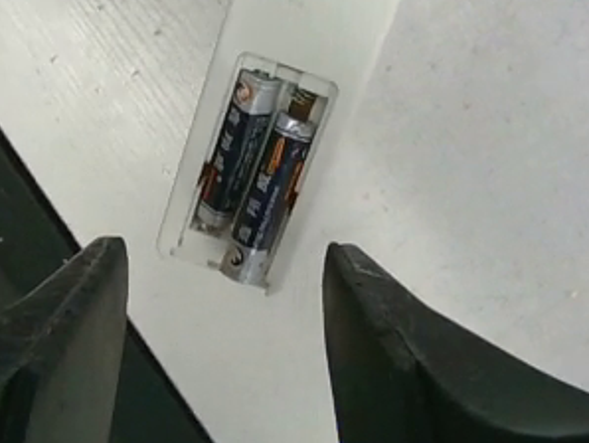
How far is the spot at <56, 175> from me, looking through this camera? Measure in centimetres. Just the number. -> 37.3
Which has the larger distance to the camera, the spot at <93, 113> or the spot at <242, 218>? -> spot at <93, 113>
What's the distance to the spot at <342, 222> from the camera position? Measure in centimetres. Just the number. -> 37.7
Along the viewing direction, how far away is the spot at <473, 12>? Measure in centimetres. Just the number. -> 34.8
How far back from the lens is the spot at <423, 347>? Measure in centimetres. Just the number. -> 9.4
